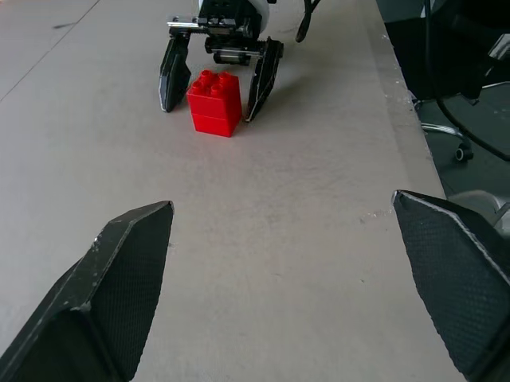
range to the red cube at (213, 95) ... 23.6 cm
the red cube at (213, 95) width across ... 4.3 cm
